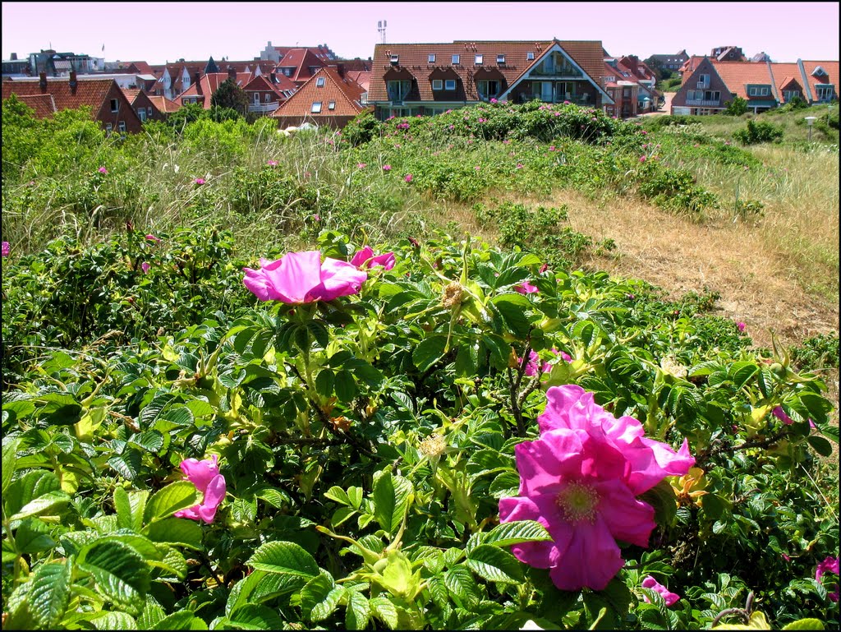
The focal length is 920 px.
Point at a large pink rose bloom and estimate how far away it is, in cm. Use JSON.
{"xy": [585, 489], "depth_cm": 43.4}
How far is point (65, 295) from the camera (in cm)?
57.0
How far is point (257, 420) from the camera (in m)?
0.460
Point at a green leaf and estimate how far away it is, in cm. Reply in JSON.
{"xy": [117, 573], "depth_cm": 42.4}
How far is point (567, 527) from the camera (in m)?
0.433
